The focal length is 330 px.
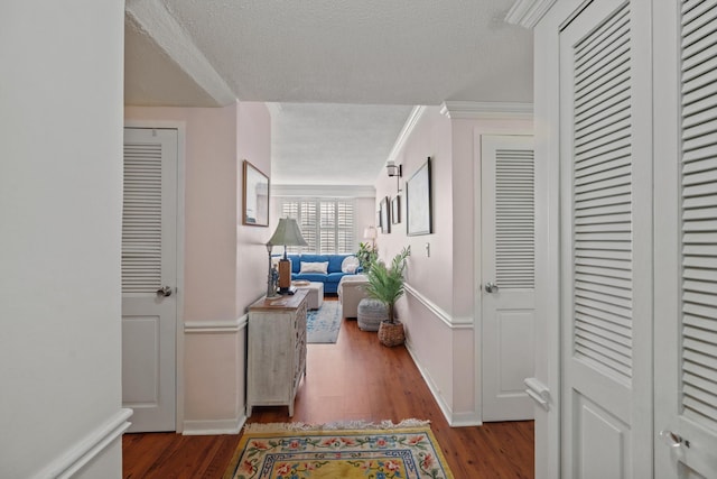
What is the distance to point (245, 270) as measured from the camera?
2.48 m

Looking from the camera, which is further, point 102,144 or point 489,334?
point 489,334

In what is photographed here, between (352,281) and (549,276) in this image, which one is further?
(352,281)

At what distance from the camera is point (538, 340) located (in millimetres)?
1276

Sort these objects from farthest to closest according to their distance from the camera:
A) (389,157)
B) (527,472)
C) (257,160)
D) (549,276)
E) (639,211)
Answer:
(389,157) → (257,160) → (527,472) → (549,276) → (639,211)

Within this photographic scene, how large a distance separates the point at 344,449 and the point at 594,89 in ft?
7.19

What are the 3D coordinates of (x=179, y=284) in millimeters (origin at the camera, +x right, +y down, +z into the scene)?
(-1229, 308, 2238)

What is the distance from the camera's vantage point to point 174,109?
7.41 ft

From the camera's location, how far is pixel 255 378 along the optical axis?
7.95 ft

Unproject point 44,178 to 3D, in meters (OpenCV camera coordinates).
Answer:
(-0.69, -0.13, 0.71)

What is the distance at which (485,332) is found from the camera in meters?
2.35

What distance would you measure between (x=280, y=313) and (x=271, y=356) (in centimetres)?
32

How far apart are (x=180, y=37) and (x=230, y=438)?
2.35 m

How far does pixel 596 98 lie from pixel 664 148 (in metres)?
0.31

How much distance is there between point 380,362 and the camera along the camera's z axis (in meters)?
3.44

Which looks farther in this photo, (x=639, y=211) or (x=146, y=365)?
(x=146, y=365)

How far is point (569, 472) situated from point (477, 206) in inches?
64.1

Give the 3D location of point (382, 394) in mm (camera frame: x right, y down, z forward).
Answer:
(203, 1302, 2740)

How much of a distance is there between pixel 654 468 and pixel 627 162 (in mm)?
757

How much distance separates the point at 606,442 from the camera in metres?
0.94

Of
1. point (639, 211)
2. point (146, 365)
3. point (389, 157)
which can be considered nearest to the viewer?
point (639, 211)

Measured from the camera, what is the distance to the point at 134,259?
221cm

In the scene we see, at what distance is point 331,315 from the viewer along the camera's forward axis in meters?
5.53
